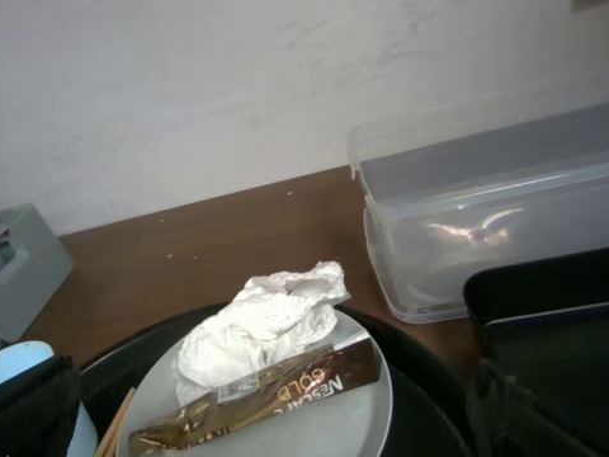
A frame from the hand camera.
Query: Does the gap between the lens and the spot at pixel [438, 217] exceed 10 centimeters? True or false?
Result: true
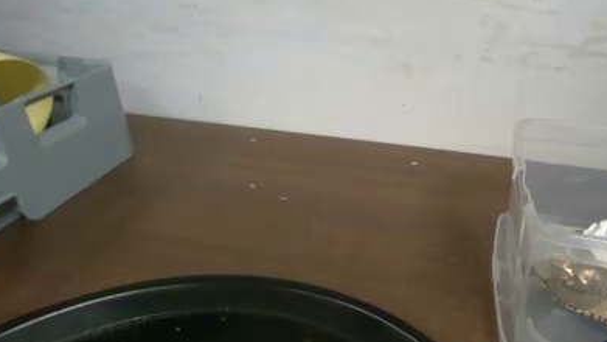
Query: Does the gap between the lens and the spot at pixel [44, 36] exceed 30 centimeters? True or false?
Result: true
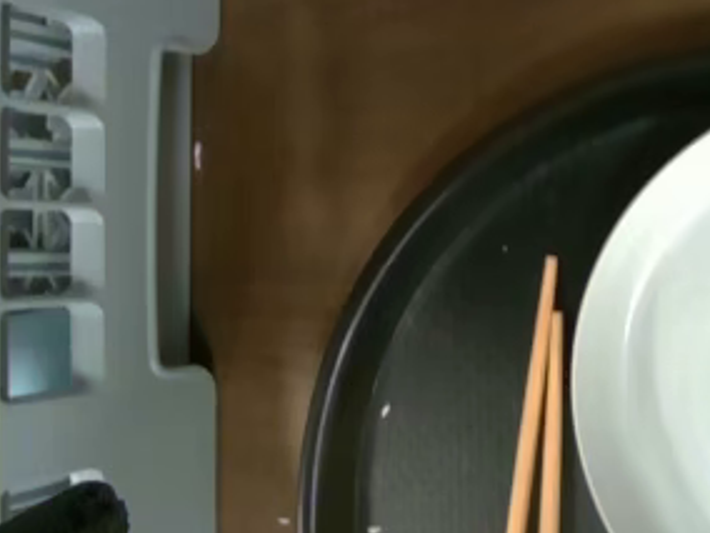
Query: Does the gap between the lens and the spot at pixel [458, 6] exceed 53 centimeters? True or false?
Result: false
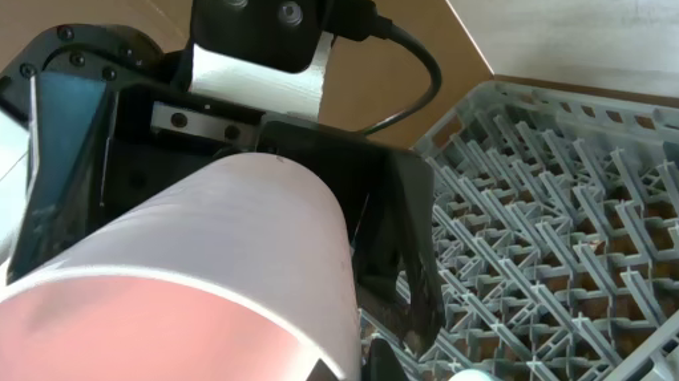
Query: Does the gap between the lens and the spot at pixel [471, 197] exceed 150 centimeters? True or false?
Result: false
